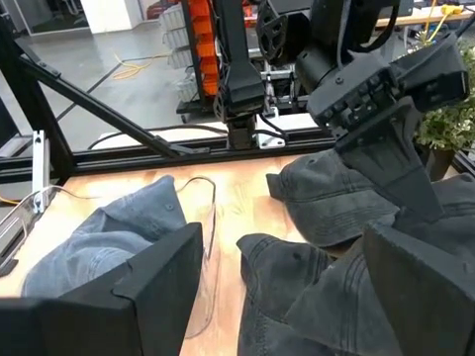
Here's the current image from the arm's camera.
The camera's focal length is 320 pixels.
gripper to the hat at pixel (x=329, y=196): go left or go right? right
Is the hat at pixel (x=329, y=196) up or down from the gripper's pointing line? down
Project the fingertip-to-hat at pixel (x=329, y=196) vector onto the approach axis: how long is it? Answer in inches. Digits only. 12.7
